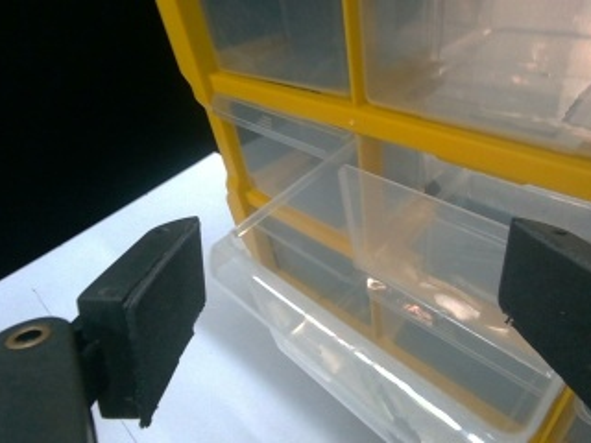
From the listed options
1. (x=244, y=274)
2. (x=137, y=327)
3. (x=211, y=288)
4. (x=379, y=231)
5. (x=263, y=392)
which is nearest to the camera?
(x=137, y=327)

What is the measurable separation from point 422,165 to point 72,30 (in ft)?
2.16

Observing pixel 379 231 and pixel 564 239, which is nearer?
pixel 564 239

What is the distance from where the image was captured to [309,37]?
18.9cm

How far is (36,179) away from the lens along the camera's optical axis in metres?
0.66

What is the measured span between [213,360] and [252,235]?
22.2 cm

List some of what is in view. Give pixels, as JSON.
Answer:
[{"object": "pulled-out clear drawer", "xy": [405, 250]}]

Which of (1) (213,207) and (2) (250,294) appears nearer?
(2) (250,294)

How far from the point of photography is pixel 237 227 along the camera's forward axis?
161mm

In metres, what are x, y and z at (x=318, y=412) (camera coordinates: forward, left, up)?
(0.298, -0.017, -0.142)

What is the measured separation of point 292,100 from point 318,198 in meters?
0.06

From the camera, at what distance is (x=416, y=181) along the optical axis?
199 millimetres

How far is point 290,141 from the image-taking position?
0.22 m

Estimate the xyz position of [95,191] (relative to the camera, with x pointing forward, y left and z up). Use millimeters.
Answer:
(734, 358, 54)

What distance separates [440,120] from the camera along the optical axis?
160mm

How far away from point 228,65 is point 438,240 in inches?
6.47

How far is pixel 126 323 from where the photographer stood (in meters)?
0.07

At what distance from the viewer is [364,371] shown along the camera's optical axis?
0.12 m
